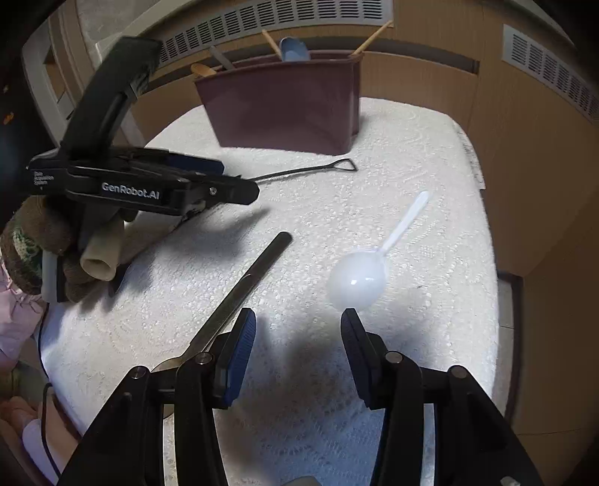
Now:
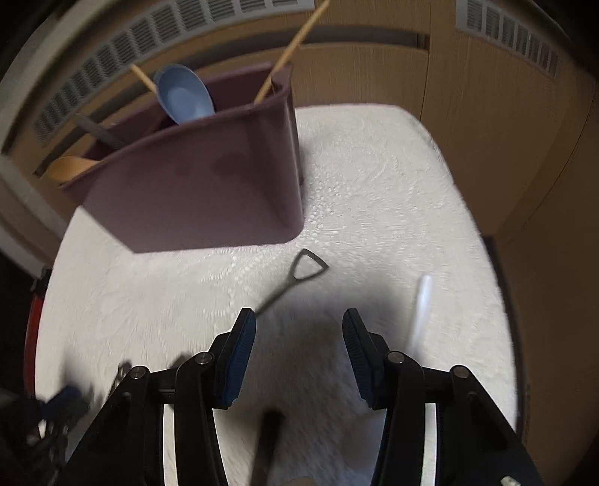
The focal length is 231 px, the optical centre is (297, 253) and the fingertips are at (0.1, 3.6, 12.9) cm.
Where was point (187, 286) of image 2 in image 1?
[258, 164]
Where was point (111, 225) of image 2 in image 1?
[214, 121]
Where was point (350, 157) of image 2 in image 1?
[395, 129]
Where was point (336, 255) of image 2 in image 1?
[366, 167]
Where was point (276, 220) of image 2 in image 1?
[331, 141]
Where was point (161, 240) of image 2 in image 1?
[246, 139]
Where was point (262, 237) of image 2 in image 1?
[319, 150]
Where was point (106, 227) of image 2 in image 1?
[210, 121]
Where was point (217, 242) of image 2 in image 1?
[287, 148]
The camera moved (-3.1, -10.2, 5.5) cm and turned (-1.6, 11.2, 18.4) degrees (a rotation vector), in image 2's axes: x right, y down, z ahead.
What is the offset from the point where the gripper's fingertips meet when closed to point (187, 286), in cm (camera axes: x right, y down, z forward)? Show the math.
In image 1: (258, 164)
Lens distortion: too large to triangulate
Depth: about 16.1 cm
Right of the camera: about -8.4 cm
Down from the camera: about 2.5 cm
From the fingertips = (right, down, depth) - fingertips = (-8.4, 2.5, 16.1) - (0.1, 3.6, 12.9) = (-8.5, -1.1, 3.2) cm
Between the fingers? no
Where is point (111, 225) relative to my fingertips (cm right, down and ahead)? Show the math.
In image 1: (214, 121)
Lens distortion: too large to triangulate
Depth: about 14.5 cm
Right of the camera: about -15.6 cm
Down from the camera: about -2.3 cm
From the fingertips = (right, down, depth) - fingertips = (-15.6, -2.3, 14.5) - (0.1, 3.6, 12.9) = (-15.7, -5.9, 1.6) cm
Between the fingers? no
